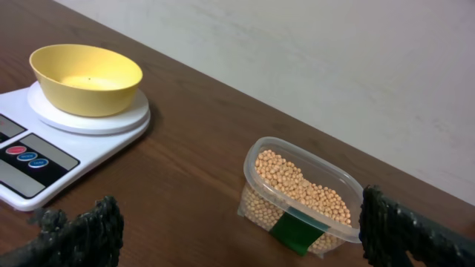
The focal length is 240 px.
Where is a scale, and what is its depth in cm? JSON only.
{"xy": [44, 160], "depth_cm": 24.3}
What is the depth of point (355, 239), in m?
0.24
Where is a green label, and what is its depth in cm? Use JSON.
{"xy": [295, 231], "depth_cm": 26.6}
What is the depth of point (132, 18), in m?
0.62
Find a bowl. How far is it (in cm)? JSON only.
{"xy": [86, 78], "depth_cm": 33.8}
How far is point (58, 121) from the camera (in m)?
0.27
